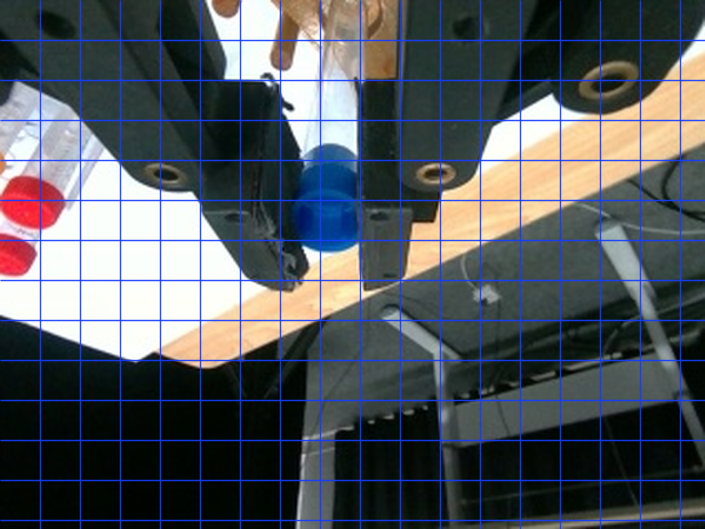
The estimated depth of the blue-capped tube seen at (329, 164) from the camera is 9cm.
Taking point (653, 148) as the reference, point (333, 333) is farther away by 150cm.
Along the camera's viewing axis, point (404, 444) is 237cm out.
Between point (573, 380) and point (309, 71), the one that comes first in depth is point (309, 71).
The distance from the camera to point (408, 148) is 6cm.
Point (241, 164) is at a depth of 8cm.
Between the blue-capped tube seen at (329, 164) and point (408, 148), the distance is 3cm.
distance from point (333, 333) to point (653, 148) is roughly 157cm
